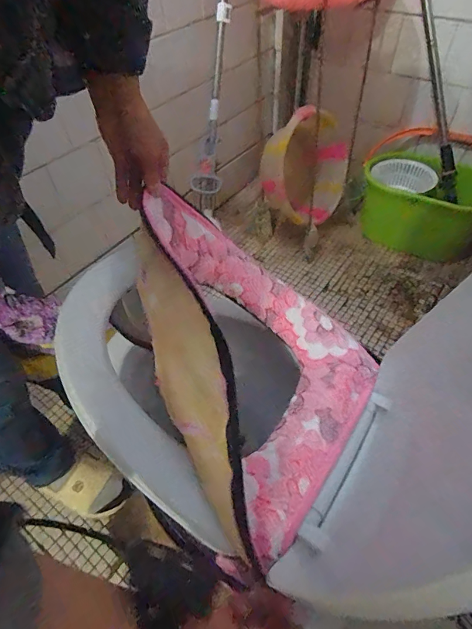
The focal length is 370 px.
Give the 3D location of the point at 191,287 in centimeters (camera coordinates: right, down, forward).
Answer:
(-5.4, -3.2, 44.9)

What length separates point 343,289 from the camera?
1.30 meters

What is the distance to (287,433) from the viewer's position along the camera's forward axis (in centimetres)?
45.8

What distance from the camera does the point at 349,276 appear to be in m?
1.34

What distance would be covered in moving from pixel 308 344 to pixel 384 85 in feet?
4.03

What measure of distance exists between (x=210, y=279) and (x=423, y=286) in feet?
3.33

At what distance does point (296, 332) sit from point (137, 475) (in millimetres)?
283

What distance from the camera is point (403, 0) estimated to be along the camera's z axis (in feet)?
3.77

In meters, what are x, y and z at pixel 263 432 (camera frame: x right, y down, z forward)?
(0.051, 0.222, 0.699)

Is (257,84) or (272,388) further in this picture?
(257,84)

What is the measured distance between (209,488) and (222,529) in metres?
0.04

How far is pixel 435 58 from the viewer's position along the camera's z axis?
1.18 metres

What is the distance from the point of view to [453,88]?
46.26 inches

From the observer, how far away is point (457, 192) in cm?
132.7

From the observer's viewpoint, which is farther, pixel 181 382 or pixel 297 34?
pixel 297 34

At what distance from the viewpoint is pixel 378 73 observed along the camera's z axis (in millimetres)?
1323

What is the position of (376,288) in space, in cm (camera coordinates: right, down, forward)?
(48.1, -8.8, 129.0)

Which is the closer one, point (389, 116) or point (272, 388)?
point (272, 388)

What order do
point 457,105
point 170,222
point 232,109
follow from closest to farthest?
point 170,222 → point 457,105 → point 232,109

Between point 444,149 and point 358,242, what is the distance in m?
0.41

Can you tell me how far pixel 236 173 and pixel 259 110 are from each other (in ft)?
0.83

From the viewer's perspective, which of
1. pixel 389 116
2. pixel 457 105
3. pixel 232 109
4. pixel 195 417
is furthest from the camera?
pixel 232 109

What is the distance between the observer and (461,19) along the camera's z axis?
107.5 centimetres
